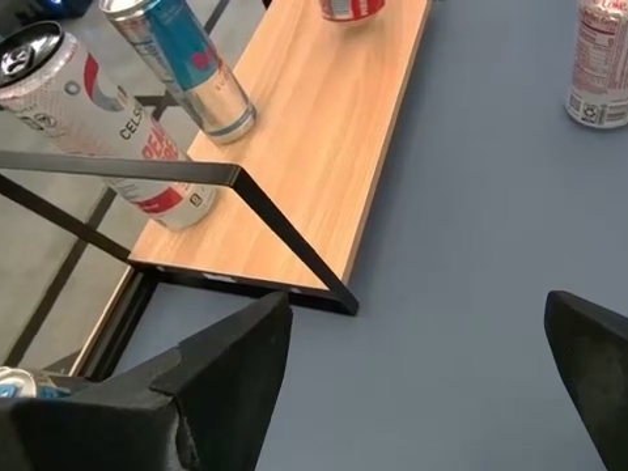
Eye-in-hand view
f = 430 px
Question: Would a hand coming straight in from the left edge of the frame pass the white can at (627, 26)'s horizontal position before reaching the blue-tabbed can at (156, 24)'s?
Answer: No

Question: A stop to keep the white can at (627, 26) from being shoved away by the gripper should go on which side of the white can at (627, 26), left or right, in the camera's view?
Answer: Right

